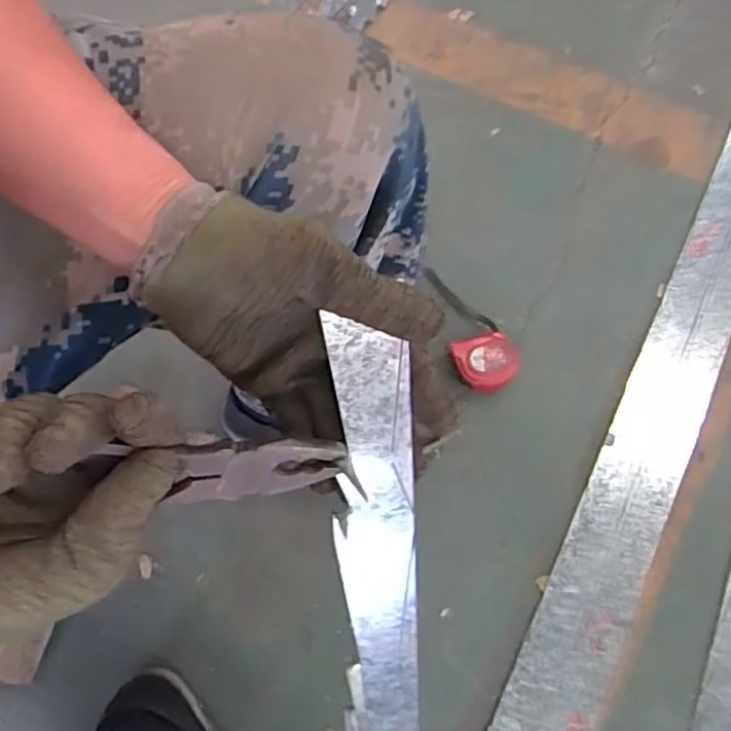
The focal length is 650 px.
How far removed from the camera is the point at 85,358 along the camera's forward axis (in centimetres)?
36.7

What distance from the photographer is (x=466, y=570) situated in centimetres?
69.0

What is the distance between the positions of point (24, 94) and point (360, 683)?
1.155 feet

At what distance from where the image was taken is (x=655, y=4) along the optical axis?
956 mm

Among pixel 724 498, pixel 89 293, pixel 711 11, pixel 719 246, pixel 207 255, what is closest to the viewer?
pixel 207 255

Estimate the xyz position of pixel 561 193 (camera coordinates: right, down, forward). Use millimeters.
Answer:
(255, -223, 835)

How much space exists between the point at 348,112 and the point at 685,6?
2.932 feet

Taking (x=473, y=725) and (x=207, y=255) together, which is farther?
(x=473, y=725)

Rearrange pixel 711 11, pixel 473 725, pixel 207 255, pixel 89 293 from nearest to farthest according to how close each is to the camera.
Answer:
pixel 207 255 < pixel 89 293 < pixel 473 725 < pixel 711 11

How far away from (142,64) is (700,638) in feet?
2.294

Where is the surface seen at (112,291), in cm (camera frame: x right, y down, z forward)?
(-14.0, -4.1, 35.9)

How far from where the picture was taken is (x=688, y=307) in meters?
0.780

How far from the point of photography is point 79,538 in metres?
0.284

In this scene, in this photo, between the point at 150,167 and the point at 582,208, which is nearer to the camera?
the point at 150,167

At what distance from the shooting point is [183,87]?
1.083 ft

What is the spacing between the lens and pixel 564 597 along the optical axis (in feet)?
2.192

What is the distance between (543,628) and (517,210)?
19.35 inches

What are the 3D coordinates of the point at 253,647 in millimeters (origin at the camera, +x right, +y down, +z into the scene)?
(-115, 289, 671)

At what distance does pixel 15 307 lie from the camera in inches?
14.15

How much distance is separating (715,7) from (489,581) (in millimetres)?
892

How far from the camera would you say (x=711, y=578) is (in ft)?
2.189

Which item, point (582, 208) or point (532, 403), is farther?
point (582, 208)

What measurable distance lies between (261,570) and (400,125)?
19.95 inches
